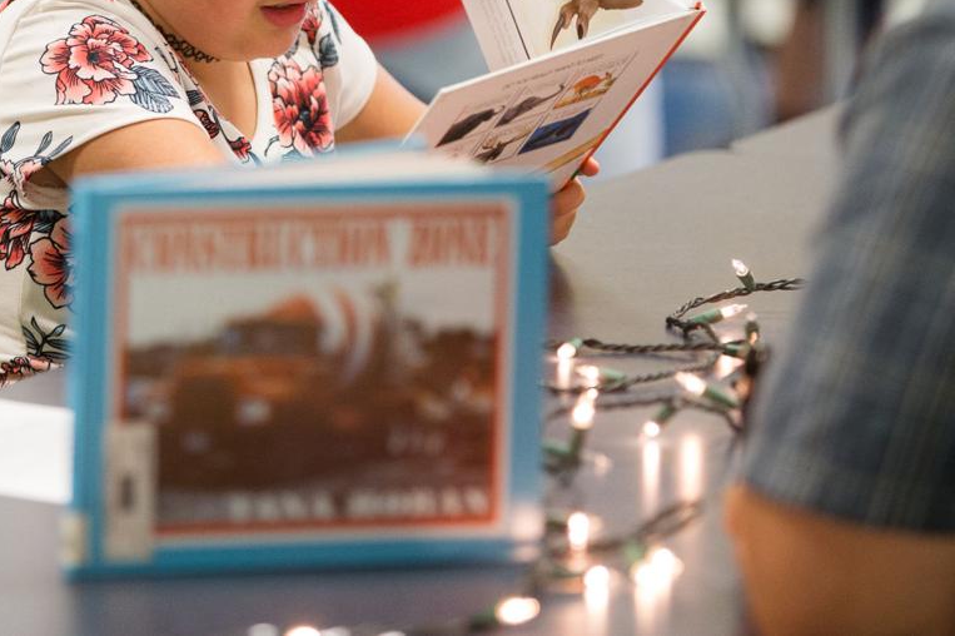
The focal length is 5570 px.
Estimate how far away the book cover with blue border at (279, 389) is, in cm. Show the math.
Endpoints: (69, 361), (544, 361)
True size ≈ 25.4 cm
Size in the image = 544 − 69 = 475 px
Distance = focal length × true size / size in the image = 5570 × 25.4 / 475 = 297.8 cm
